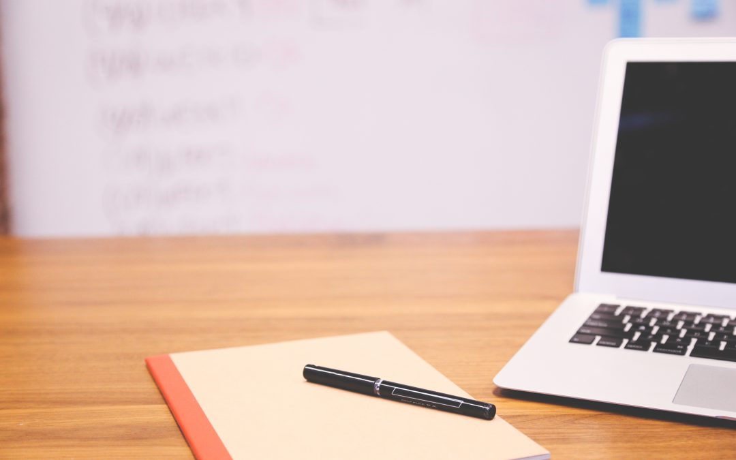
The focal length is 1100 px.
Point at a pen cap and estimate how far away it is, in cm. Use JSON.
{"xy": [340, 379], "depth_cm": 72.6}
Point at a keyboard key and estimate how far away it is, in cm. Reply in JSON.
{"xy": [605, 332], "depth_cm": 79.6}
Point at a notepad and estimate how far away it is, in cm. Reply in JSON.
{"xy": [313, 411], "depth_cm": 69.0}
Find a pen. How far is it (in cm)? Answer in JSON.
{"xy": [398, 392], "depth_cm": 70.0}
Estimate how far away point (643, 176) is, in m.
0.88
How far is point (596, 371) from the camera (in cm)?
73.1
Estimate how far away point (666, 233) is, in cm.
86.1
